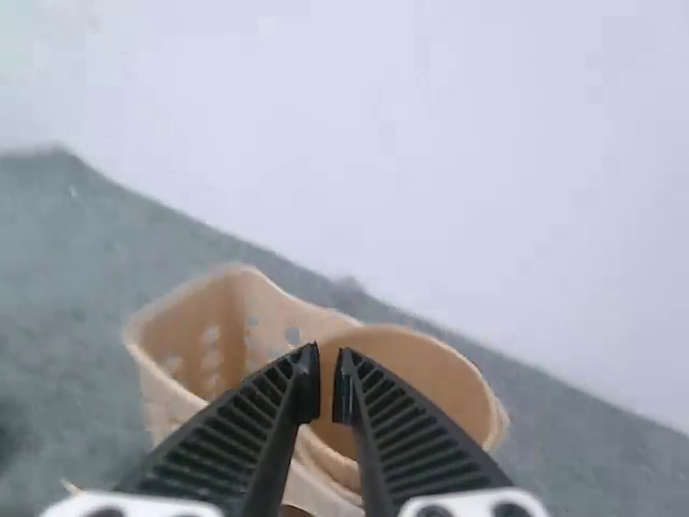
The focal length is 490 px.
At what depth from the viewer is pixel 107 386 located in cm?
36.3

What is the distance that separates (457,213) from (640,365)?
20.9 centimetres

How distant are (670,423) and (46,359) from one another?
49.5 centimetres

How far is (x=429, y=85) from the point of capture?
15.74 inches

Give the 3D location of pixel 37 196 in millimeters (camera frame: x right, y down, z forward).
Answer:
(-339, -63, 549)

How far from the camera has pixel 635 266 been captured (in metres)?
0.401

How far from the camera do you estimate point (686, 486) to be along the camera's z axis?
13.53 inches

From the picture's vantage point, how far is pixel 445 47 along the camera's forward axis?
0.380 meters

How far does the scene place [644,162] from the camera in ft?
1.191

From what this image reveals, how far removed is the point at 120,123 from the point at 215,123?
0.470 ft

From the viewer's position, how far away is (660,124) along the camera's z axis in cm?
34.6

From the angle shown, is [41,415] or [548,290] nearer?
[41,415]

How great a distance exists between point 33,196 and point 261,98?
28.7 cm

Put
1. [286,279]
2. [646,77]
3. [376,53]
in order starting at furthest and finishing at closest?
[286,279] → [376,53] → [646,77]

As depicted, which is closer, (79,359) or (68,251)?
(79,359)

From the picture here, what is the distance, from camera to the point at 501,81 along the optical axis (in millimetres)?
375

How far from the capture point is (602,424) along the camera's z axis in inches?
15.03

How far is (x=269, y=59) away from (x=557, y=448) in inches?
15.80

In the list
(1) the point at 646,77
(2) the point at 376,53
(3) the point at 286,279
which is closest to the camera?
(1) the point at 646,77

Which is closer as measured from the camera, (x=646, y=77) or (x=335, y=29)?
(x=646, y=77)

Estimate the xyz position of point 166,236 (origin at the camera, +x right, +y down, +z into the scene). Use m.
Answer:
(-0.184, -0.018, 0.517)

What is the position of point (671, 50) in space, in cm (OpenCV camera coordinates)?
(21.7, -13.3, 32.0)

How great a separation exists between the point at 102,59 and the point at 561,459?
1.917 ft
